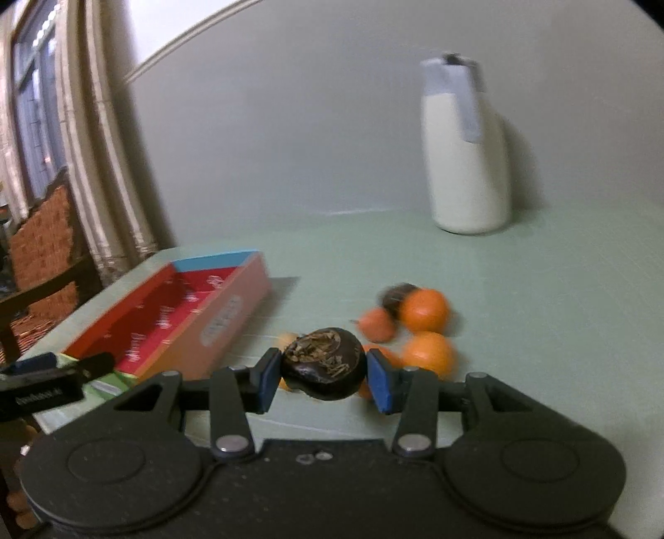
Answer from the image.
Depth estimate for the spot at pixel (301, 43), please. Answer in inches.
around 18.7 in
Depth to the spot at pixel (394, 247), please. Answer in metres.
around 0.449 m
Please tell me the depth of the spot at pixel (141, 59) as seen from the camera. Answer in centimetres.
around 59.8 cm
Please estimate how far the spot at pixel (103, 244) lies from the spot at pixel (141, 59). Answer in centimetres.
around 56.1 cm
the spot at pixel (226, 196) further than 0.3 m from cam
yes
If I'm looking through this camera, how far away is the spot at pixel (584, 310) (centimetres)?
around 22.1 cm
